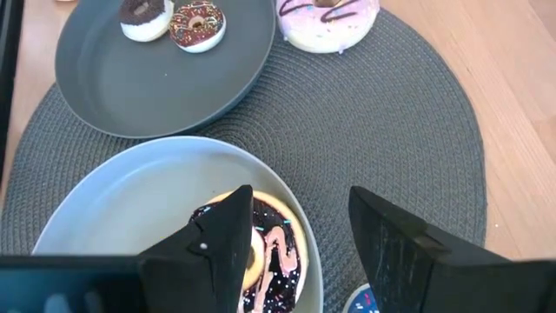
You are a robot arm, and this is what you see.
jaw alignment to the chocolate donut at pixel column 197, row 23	left 8.0 centimeters, up 7.9 centimeters
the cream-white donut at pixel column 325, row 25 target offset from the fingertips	right 2.5 centimeters, up 7.4 centimeters, forward 13.7 centimeters
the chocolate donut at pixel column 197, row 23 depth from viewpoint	24.1 centimeters
